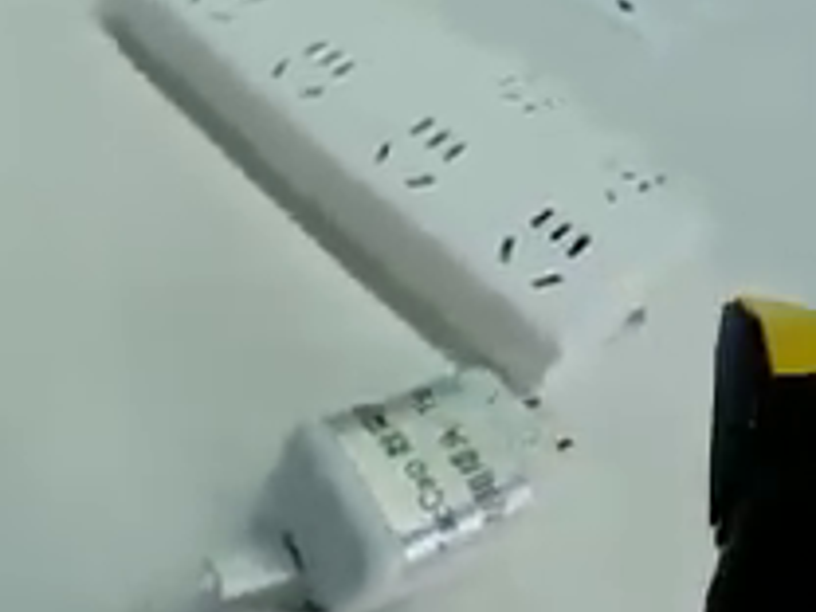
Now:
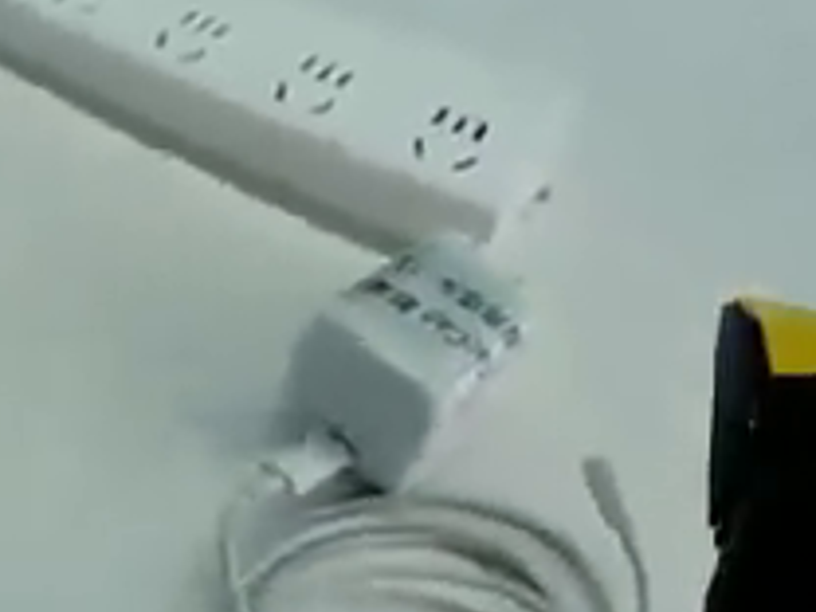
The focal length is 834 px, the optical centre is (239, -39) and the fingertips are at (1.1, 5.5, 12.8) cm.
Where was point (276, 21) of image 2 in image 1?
[404, 69]
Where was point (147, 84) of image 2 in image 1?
[257, 113]
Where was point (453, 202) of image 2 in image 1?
[521, 321]
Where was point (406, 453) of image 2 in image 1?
[346, 591]
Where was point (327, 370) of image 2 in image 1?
[295, 489]
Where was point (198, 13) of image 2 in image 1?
[325, 45]
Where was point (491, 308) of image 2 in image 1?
[484, 474]
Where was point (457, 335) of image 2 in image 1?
[433, 497]
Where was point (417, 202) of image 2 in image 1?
[488, 311]
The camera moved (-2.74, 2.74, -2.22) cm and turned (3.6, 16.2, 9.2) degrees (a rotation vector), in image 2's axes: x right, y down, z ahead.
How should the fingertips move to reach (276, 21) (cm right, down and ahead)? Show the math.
Same point in image 1: (404, 69)
Lens distortion: small
With the camera's turn undone = (404, 69) rotated by (-3.6, -16.2, -9.2) degrees = (186, 112)
Shift in y = 112 - 21 = 91 px
Pixels from centre = 112 - (-39) = 151 px
Depth = (focal length · move down - pixels from centre · move ahead) / shift = (834 · 2.74 - 151 · (-2.22)) / 91 = (2285.16 - (-335.22)) / 91 = 2620.38 / 91 = 28.8 cm
Right of the camera = (x - centre x) · depth / focal length = (276 - 239) · 28.8 / 834 = 1.3 cm
Down from the camera = (y - centre y) · depth / focal length = (21 - (-39)) · 28.8 / 834 = 2.1 cm
From the fingertips = (right, down, depth) - fingertips = (1.3, 2.1, 28.8) - (1.1, 5.5, 12.8) = (0.2, -3.4, 16.0) cm
Between the fingers? no
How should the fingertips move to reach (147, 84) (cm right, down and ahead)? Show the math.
Same point in image 1: (257, 113)
Lens distortion: small
With the camera's turn undone = (257, 113) rotated by (-3.6, -16.2, -9.2) degrees = (46, 188)
Shift in y = 188 - 84 = 104 px
Pixels from centre = 188 - (-39) = 227 px
Depth = (focal length · move down - pixels from centre · move ahead) / shift = (834 · 2.74 - 227 · (-2.22)) / 104 = (2285.16 - (-503.94)) / 104 = 2789.1 / 104 = 26.8 cm
Right of the camera = (x - centre x) · depth / focal length = (147 - 239) · 26.8 / 834 = -3.0 cm
Down from the camera = (y - centre y) · depth / focal length = (84 - (-39)) · 26.8 / 834 = 4.0 cm
From the fingertips = (right, down, depth) - fingertips = (-3.0, 4.0, 26.8) - (1.1, 5.5, 12.8) = (-4.1, -1.5, 14.0) cm
Between the fingers? no
